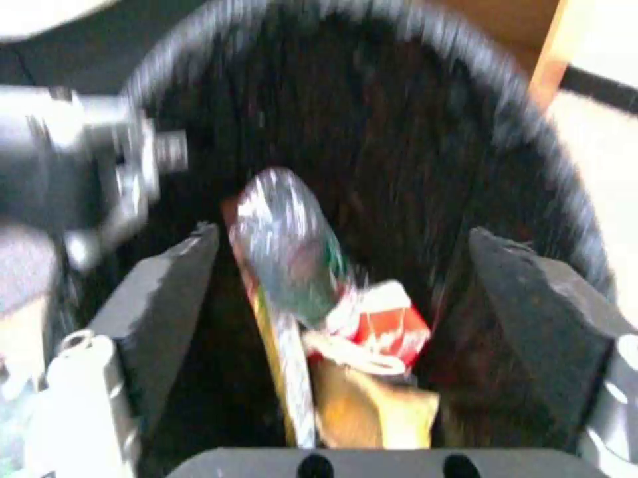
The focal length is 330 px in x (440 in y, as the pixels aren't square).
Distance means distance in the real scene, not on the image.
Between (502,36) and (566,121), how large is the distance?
230mm

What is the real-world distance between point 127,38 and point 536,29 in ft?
2.583

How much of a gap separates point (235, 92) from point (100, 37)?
37.3cm

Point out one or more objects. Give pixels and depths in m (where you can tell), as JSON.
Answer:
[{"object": "yellow-red wrapper", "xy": [286, 358]}, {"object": "brown paper wrapper", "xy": [375, 405]}, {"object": "clear plastic bottle", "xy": [289, 239]}, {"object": "bin", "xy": [532, 133], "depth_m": 0.177}, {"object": "red-white snack packet", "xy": [389, 322]}]

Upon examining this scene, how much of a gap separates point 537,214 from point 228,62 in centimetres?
19.6

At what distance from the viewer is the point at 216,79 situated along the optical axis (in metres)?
0.198

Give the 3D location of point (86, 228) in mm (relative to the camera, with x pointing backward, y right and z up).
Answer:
(-150, -109, 4)

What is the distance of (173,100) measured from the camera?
18.2 centimetres

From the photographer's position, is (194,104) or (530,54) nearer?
(194,104)

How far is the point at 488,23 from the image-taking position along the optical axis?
775 mm

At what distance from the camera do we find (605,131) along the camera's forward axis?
0.766 meters

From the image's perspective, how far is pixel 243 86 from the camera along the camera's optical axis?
0.698 ft

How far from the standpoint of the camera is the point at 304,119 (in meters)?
0.249

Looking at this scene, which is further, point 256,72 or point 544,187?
point 256,72

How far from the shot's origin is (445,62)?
19.5 cm

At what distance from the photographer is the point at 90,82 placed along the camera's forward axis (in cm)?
46.5

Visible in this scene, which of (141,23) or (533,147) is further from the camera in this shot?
(141,23)

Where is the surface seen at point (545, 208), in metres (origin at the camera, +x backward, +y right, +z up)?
(-0.182, 0.127, 0.013)
